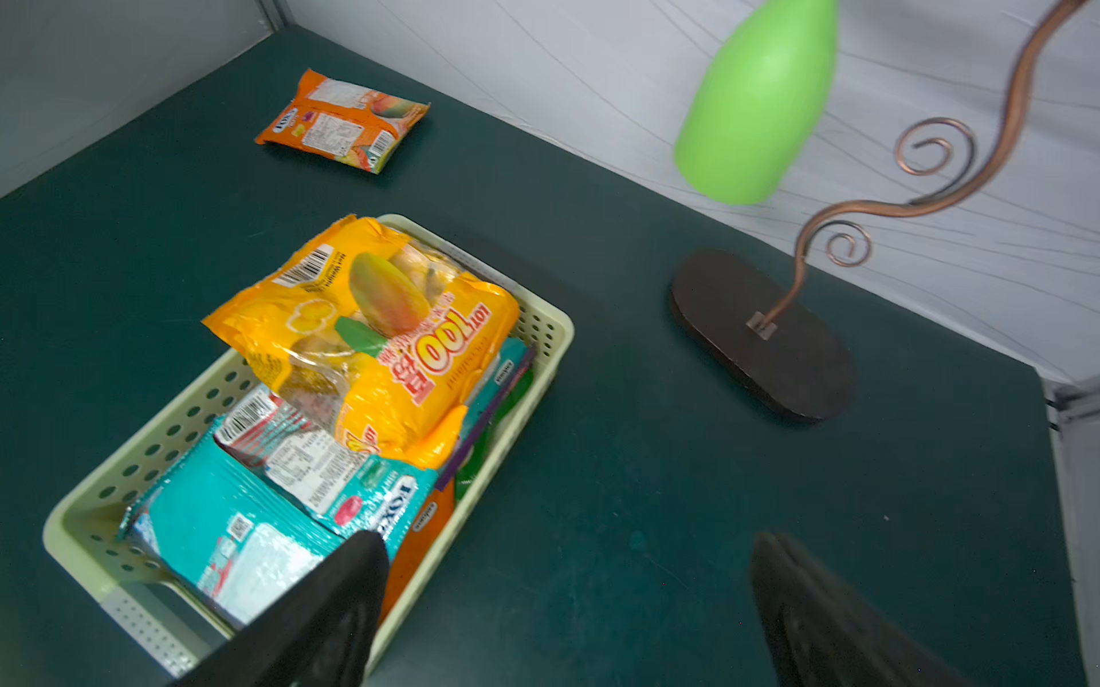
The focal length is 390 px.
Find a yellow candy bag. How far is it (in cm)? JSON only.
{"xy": [372, 332], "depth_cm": 26.7}
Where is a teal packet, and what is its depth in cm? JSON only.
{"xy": [212, 521], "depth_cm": 24.8}
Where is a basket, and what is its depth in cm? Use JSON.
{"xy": [158, 611], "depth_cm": 22.6}
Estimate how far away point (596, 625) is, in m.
0.308
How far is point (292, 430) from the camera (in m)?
0.281
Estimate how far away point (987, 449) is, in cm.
41.6
